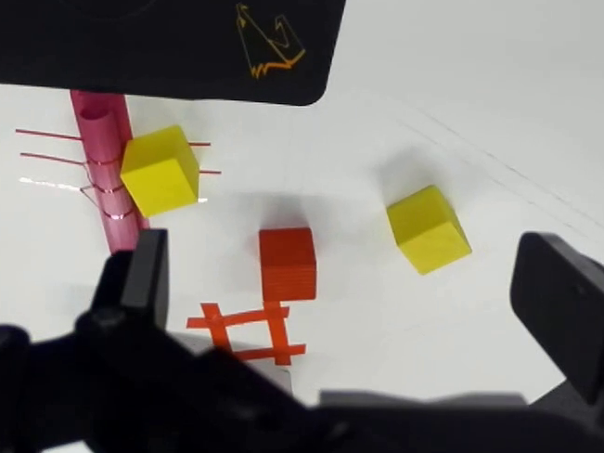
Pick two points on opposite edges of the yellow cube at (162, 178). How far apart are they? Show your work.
Actual size ≈ 6.7 cm
Opposite edges: (147, 134), (173, 210)
Size in the image = √((173 - 147)² + (210 - 134)²) = 80 px
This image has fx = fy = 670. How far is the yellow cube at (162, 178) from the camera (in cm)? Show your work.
Distance from the camera = focal length · actual size / size in the image = 670 · 6.7 / 80 = 56.1 cm
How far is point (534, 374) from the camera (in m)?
0.765
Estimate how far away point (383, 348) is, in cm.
74.2
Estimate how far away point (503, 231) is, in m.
0.631
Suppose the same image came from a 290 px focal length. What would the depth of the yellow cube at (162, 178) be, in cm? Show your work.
Distance from the camera = focal length · actual size / size in the image = 290 · 6.7 / 80 = 24.3 cm
